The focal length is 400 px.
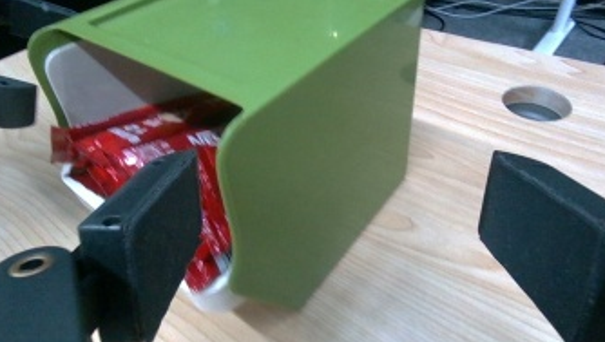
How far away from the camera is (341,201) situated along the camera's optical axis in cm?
19.5

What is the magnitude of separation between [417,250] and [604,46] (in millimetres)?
1708

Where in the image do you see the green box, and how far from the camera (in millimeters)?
[317,122], 150 millimeters

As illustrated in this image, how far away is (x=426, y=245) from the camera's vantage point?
22.9 cm

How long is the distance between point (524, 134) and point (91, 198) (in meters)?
0.287

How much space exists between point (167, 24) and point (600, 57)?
1.708 metres

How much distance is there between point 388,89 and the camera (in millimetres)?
191

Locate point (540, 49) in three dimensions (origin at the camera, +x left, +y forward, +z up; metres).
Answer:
(-0.897, 1.458, 0.457)

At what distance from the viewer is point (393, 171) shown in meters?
0.243

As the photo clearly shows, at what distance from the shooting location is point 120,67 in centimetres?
20.5

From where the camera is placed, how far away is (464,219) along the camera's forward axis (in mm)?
240

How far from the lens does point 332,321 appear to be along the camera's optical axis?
0.203 m

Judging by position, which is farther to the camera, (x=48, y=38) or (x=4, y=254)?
(x=4, y=254)

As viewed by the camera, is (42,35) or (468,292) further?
(468,292)

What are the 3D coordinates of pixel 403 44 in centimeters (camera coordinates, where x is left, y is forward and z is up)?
(-4.8, 18.5, 6.1)

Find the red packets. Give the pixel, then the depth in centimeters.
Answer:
(136, 152), 18.4 centimeters

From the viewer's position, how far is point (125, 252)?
0.064 m

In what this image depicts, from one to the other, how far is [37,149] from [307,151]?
11.69 inches
